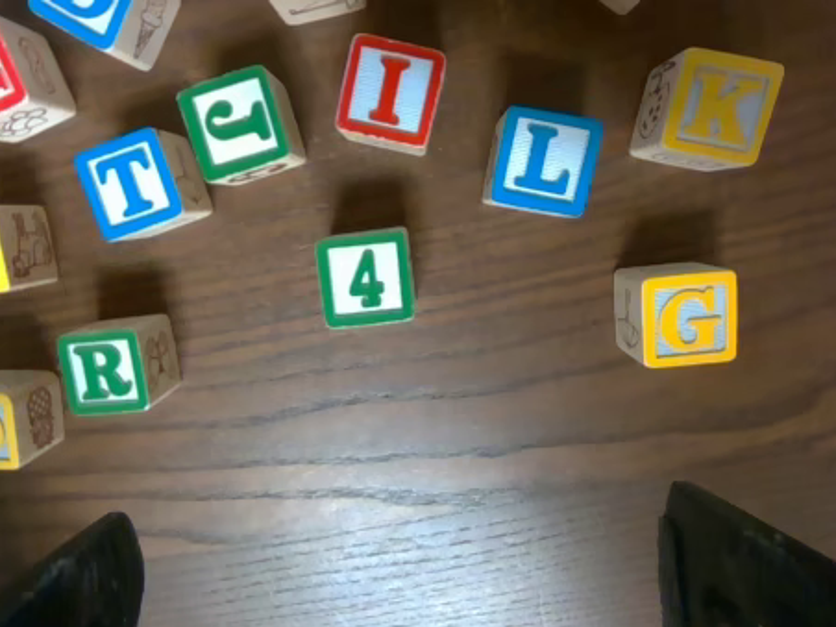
> If the blue-lettered block located at <546, 148> is struck on the side facing away from the green block located at <365, 267>, which way does it get knocked from the camera's view, right or left?
Left.
> Viewing this image upside down (turned, not mirrored), which side of the red-bordered cube located at <394, 76> is the wooden block located at <711, 93> on, left or right?
Left.
> Counting pixel columns from the left edge, does the wooden block located at <711, 93> come before the middle column?
No.
> Suppose a robot labels objects in order along a horizontal pass, and the blue-lettered block located at <546, 148> gets an earlier label than the red-bordered cube located at <394, 76>. Did it start at the right or left?
Right.
